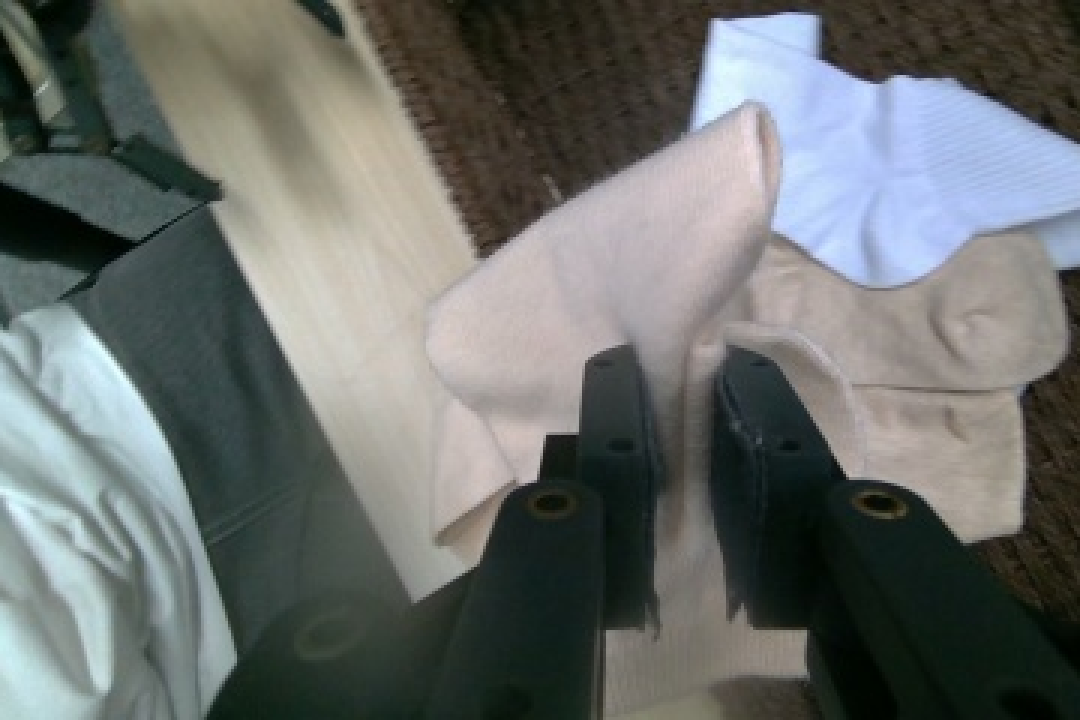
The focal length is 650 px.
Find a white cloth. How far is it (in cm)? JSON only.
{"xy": [919, 172], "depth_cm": 26.3}
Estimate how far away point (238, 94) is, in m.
0.338
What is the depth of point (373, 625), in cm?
5.7
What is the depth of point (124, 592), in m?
0.365
